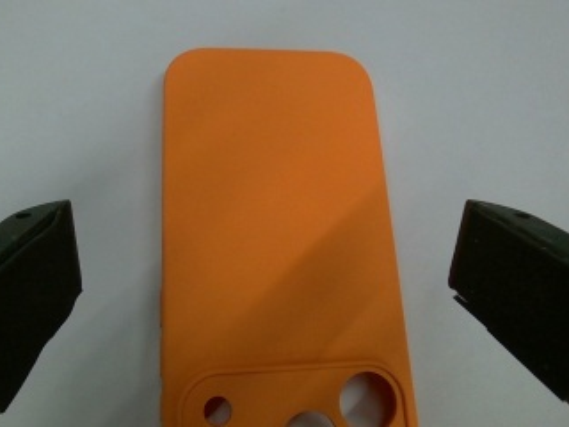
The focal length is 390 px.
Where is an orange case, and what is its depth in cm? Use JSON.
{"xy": [283, 322], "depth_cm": 11.6}
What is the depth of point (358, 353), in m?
0.116
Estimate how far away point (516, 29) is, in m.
0.167
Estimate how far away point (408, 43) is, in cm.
16.0
